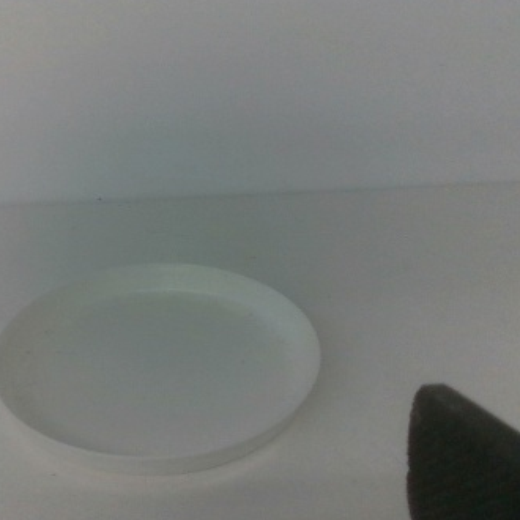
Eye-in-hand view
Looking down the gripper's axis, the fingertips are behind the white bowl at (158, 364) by 275 millimeters.
